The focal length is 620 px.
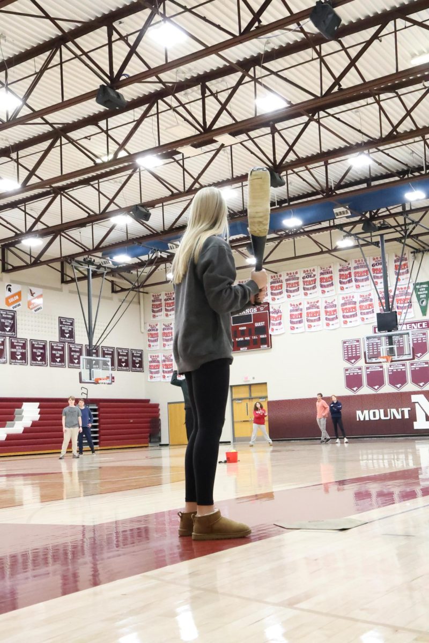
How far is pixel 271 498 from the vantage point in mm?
5043

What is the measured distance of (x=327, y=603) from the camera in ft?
6.22

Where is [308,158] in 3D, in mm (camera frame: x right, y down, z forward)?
(2522, -4376, 16578)

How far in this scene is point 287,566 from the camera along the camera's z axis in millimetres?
2430

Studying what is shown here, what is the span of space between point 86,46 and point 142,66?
4.39 feet

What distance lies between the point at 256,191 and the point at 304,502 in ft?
7.84

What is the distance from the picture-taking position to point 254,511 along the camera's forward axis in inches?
168

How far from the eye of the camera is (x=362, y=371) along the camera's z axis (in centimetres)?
2489

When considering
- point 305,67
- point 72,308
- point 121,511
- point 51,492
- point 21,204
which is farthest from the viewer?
point 72,308

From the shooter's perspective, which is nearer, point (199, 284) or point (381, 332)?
point (199, 284)

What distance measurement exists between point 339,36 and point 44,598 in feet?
42.1

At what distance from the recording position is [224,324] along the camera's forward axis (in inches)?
138

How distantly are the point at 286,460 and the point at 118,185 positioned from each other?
11722mm

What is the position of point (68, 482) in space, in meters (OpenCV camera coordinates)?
(-2.00, 2.20, 8.46)

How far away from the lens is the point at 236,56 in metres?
13.7

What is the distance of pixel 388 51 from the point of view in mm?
13461

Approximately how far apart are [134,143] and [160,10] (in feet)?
18.5

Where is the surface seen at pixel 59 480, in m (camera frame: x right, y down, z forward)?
(-2.24, 2.30, 8.91)

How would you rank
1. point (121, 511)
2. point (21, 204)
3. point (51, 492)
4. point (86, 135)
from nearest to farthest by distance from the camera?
point (121, 511)
point (51, 492)
point (86, 135)
point (21, 204)

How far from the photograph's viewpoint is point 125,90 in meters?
14.7

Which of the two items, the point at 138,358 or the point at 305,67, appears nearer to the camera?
the point at 305,67

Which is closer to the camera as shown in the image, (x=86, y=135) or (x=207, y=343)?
(x=207, y=343)

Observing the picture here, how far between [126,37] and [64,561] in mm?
11974
